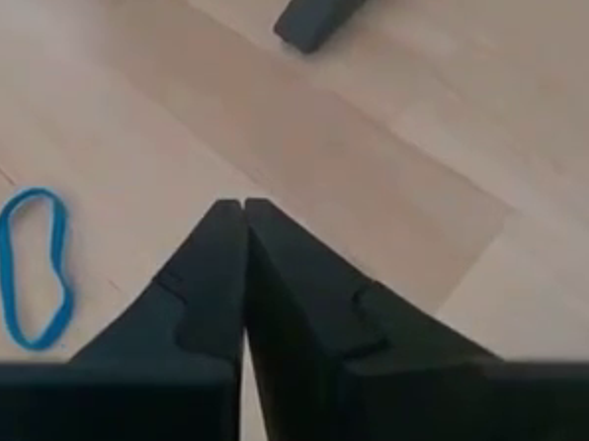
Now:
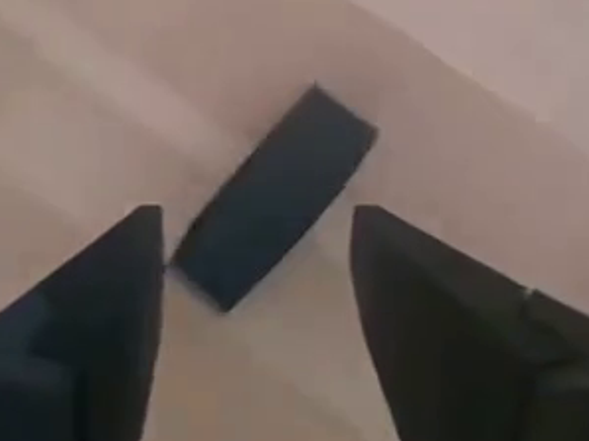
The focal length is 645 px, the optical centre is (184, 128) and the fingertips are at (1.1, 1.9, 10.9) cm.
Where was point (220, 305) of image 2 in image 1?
[301, 52]
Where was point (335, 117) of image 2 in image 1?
out of view
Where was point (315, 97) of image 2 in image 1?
out of view
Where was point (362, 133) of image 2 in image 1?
out of view
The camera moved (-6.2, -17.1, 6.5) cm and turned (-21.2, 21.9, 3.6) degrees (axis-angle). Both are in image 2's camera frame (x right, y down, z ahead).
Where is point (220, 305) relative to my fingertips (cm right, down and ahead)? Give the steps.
Same point in image 1: (301, 52)
Lens distortion: small
Without the rotation = (301, 52) rotated by (21.2, -21.9, -3.6) degrees = (33, -218)
Parallax in y = -218 − 305 = -523 px
Pixels from centre = -218 − 128 = -346 px
Depth = (focal length × move down − pixels from centre × move ahead) ÷ parallax = (645 × (-17.1) − (-346) × 6.5) ÷ (-523) = (-11029.5 − (-2249)) ÷ (-523) = -8780.5 ÷ (-523) = 16.8 cm
Right of the camera = (x − centre x) × depth ÷ focal length = (220 − 184) × 16.8 ÷ 645 = 0.9 cm
Down from the camera = (y − centre y) × depth ÷ focal length = (305 − 128) × 16.8 ÷ 645 = 4.6 cm
From the fingertips = (right, down, depth) − fingertips = (0.9, 4.6, 16.8) − (1.1, 1.9, 10.9) = (-0.2, 2.7, 5.9) cm
Between the fingers? no
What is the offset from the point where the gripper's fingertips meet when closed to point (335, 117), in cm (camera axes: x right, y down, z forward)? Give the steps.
Same point in image 1: out of view, so can't triangulate
Depth ≈ 15.9 cm
Right of the camera = (x − centre x) × depth ÷ focal length = (335 − 184) × 15.9 ÷ 645 = 3.7 cm
Down from the camera = (y − centre y) × depth ÷ focal length = (117 − 128) × 15.9 ÷ 645 = -0.3 cm
From the fingertips = (right, down, depth) − fingertips = (3.7, -0.3, 15.9) − (1.1, 1.9, 10.9) = (2.6, -2.2, 5.0) cm
Between the fingers? no
